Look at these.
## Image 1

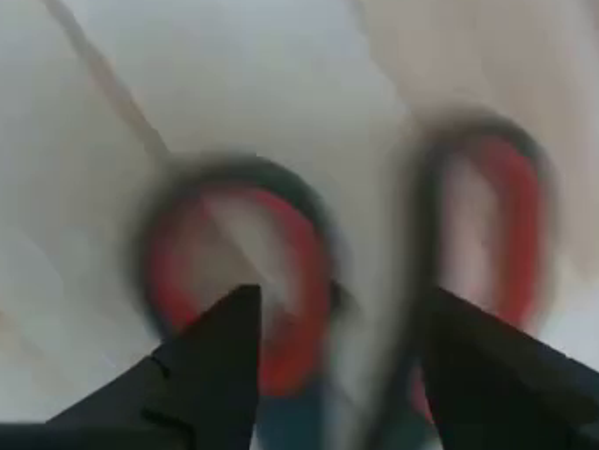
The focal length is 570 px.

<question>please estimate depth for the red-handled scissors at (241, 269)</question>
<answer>Approximately 11.5 centimeters.</answer>
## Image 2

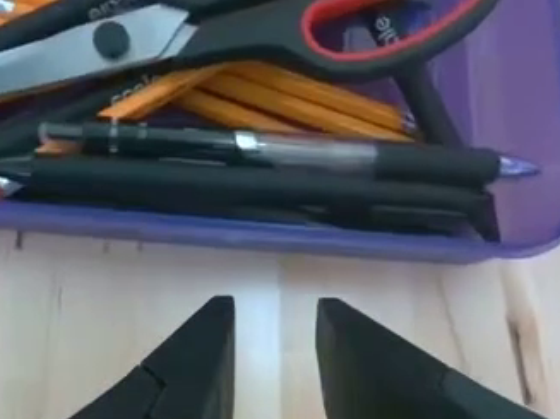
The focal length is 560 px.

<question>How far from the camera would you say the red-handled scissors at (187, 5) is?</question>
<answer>Approximately 16.0 centimeters.</answer>
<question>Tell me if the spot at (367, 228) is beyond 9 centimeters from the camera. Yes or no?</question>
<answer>Yes.</answer>
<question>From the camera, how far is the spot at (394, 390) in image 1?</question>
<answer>Approximately 13.1 centimeters.</answer>
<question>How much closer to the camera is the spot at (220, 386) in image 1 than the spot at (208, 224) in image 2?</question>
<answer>7.9 centimeters.</answer>
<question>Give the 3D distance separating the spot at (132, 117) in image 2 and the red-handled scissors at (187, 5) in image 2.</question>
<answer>Approximately 3.6 centimeters.</answer>
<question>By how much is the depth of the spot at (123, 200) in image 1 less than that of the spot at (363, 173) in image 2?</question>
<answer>5.5 centimeters.</answer>
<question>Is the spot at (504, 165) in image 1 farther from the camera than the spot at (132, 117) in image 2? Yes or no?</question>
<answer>No.</answer>
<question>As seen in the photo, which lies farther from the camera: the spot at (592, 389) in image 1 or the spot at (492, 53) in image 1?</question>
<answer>The spot at (492, 53) in image 1.</answer>
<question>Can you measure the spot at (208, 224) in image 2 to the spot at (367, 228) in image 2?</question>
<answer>Approximately 4.8 centimeters.</answer>
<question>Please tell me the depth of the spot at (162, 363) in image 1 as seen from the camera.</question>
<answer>Approximately 7.3 centimeters.</answer>
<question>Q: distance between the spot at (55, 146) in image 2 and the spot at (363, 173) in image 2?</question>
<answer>Approximately 8.7 centimeters.</answer>
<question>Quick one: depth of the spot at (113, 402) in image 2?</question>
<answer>Approximately 6.2 centimeters.</answer>
